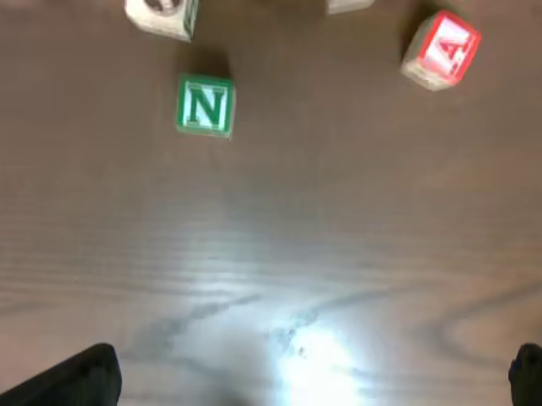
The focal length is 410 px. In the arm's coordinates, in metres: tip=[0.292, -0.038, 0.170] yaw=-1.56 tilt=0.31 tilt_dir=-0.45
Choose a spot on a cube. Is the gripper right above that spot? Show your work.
Cube: at (441, 50)
Going straight down, the gripper lands at: (272, 225)
Error right in the picture ≈ 0.095 m
Error up in the picture ≈ 0.108 m
Picture right, in the arm's axes = (cos(yaw), sin(yaw)) = (cos(-1.56), sin(-1.56)) = (0.011, -1.000)
Picture up, in the arm's axes = (-sin(yaw), cos(yaw)) = (1.000, 0.011)
Move = error right * picture right + error up * picture up = 0.095 * (0.011, -1.000) + 0.108 * (1.000, 0.011) = (0.109, -0.094) m
Goal = tip + move = (0.292, -0.038) + (0.109, -0.094) = (0.401, -0.132) m
Length of the move = sqrt(0.109^2 + (-0.094)^2) = 0.144 m
Lined up (within 0.02 m)? 0.144 >= 0.02, so no
